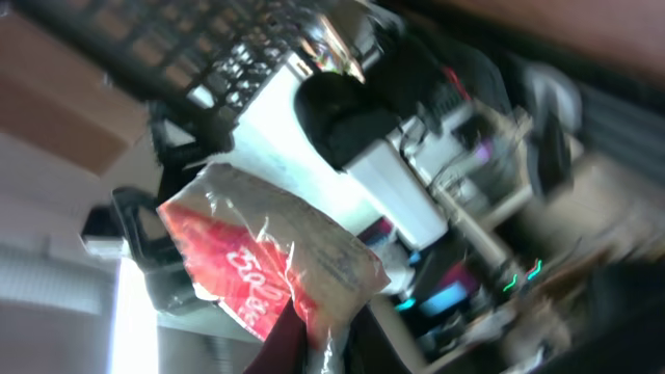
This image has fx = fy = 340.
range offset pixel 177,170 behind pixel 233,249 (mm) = 234
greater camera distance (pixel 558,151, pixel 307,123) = pixel 307,123
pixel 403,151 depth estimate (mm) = 323
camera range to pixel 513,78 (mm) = 219
